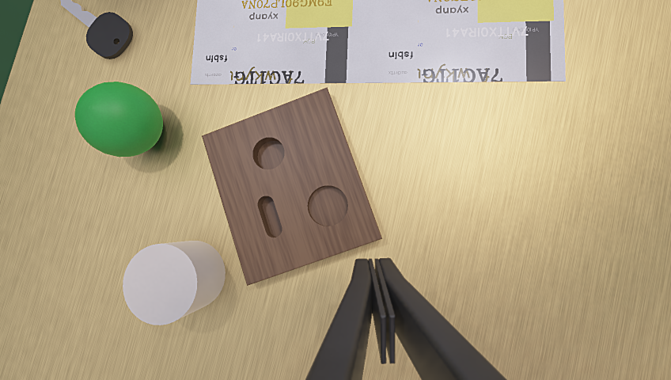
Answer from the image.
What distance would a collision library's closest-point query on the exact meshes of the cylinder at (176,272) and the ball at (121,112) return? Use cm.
around 5.2 centimetres
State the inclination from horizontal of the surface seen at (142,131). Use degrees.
around 75 degrees
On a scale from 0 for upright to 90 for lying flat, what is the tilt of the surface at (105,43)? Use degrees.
around 90 degrees
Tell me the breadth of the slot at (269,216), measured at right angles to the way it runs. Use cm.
around 0.9 centimetres
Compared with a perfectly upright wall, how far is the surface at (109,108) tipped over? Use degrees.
around 66 degrees
